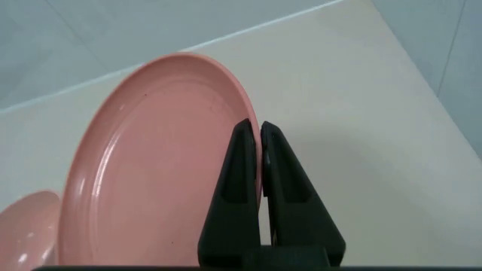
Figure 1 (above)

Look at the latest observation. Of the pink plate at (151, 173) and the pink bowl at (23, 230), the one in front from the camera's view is the pink plate.
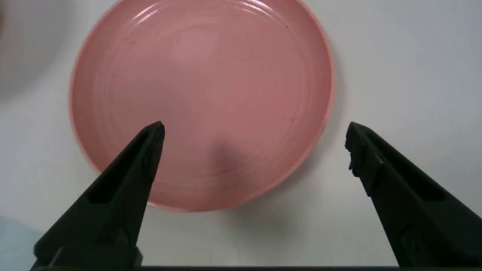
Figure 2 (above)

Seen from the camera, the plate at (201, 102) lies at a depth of 17.7 cm.
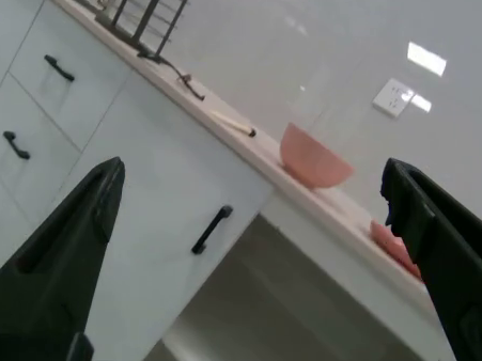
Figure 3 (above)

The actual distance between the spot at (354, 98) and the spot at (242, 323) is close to 73.7 cm.
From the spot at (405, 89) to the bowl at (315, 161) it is 63.5 cm.
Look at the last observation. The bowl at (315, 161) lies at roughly 56.5 cm from the camera.
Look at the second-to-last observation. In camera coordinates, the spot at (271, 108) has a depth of 16.6 cm.
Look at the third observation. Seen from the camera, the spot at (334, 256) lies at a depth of 49.7 cm.
